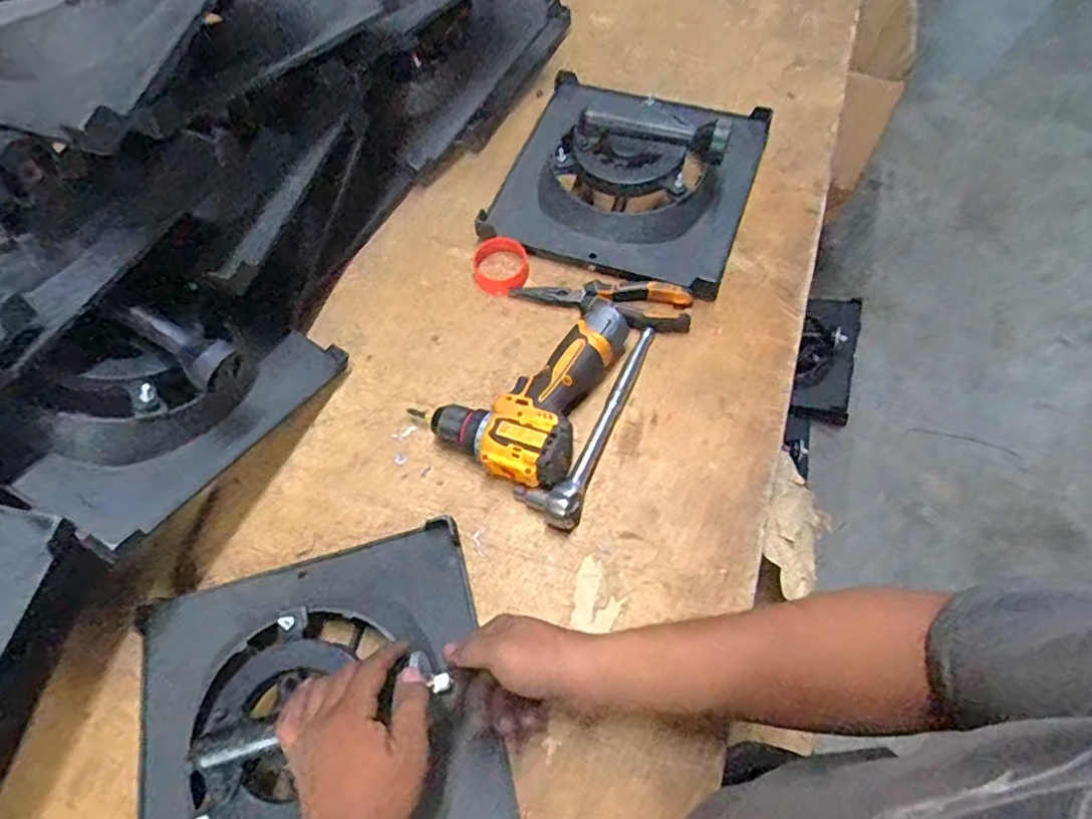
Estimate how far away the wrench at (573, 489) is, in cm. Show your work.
Opposite edges: (654, 331), (516, 500)
Real size across the view ~ 22.4 cm
Apparent size = sqrt((654 - 516)**2 + (500 - 331)**2) = 218 px
Focal length ~ 630 px
Distance from the camera = focal length * real size / apparent size = 630 * 22.4 / 218 = 64.7 cm
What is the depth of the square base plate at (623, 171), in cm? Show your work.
Opposite edges: (518, 153), (743, 214)
Real size across the view ~ 29.3 cm
Apparent size = sqrt((743 - 518)**2 + (214 - 153)**2) = 233 px
Distance from the camera = focal length * real size / apparent size = 630 * 29.3 / 233 = 79.2 cm
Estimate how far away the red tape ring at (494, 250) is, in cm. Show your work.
Opposite edges: (501, 236), (501, 296)
Real size across the view ~ 7.1 cm
Apparent size = 296 - 236 = 60 px
Distance from the camera = focal length * real size / apparent size = 630 * 7.1 / 60 = 74.5 cm
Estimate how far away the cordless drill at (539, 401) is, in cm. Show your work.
Opposite edges: (443, 443), (626, 319)
Real size across the view ~ 23.3 cm
Apparent size = sqrt((626 - 443)**2 + (443 - 319)**2) = 221 px
Distance from the camera = focal length * real size / apparent size = 630 * 23.3 / 221 = 66.4 cm
